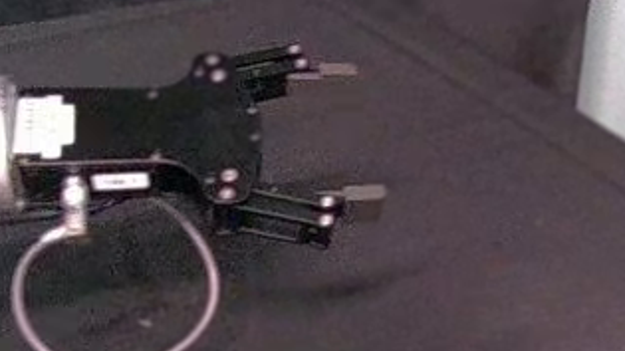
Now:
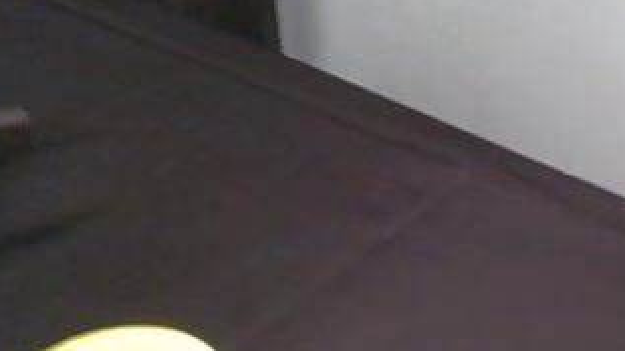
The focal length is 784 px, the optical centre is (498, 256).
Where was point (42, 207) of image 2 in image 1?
[359, 257]
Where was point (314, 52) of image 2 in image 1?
[588, 93]
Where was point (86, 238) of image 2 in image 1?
[398, 302]
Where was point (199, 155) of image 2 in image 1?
[506, 223]
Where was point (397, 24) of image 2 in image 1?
out of view
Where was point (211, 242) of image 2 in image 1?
[518, 330]
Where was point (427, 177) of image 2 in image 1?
out of view
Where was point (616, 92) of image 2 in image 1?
out of view
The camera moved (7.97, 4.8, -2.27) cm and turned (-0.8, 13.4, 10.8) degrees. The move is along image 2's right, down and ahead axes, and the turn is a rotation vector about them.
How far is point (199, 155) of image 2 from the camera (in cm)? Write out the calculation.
Same point in image 1: (506, 223)
Lens distortion: small
Corrected for the turn = (506, 223) rotated by (0.8, -13.4, -10.8) degrees = (313, 228)
Shift in x = 313 − 199 = 114 px
Pixels from centre = 313 − 498 = -185 px
Depth = (focal length × move right − pixels from centre × move ahead) ÷ shift = (784 × 7.97 − (-185) × (-2.27)) ÷ 114 = (6248.48 − 419.95) ÷ 114 = 5828.53 ÷ 114 = 51.1 cm
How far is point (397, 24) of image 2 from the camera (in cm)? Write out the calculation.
Same point in image 1: out of view, so can't triangulate
Depth by eye ≈ 91.1 cm
